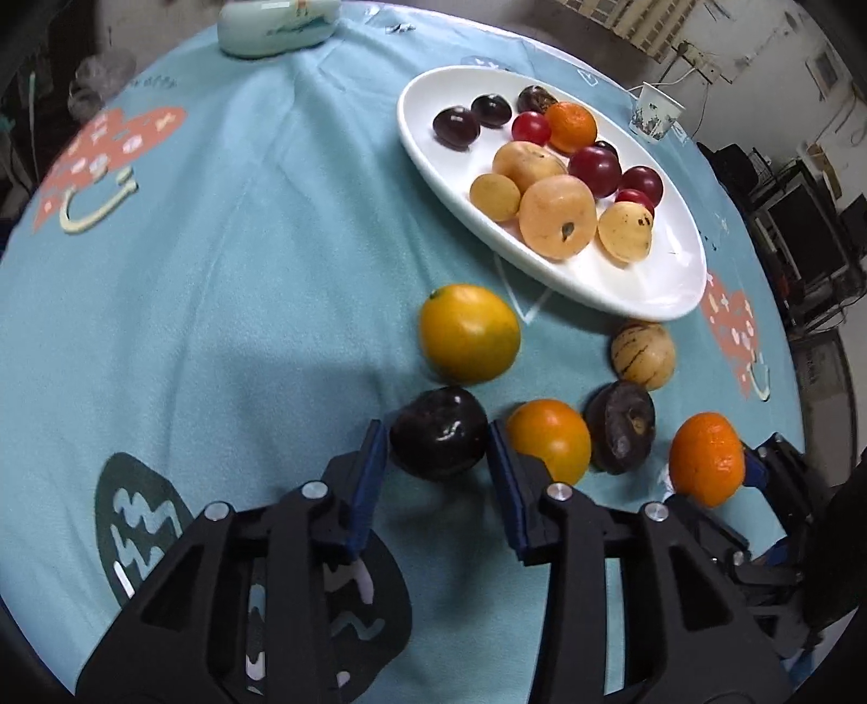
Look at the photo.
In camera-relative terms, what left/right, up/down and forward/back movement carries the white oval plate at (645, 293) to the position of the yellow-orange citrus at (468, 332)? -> left by 0.127 m; down by 0.029 m; back by 0.067 m
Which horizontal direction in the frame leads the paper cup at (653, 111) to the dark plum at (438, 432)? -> left
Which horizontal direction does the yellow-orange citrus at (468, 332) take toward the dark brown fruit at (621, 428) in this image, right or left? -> right
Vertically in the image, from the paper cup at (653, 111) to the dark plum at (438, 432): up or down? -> down
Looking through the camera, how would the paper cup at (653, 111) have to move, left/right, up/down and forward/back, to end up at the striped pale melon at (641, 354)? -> left by 0.195 m; down by 0.326 m; back by 0.150 m
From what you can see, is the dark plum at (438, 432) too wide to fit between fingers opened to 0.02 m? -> yes
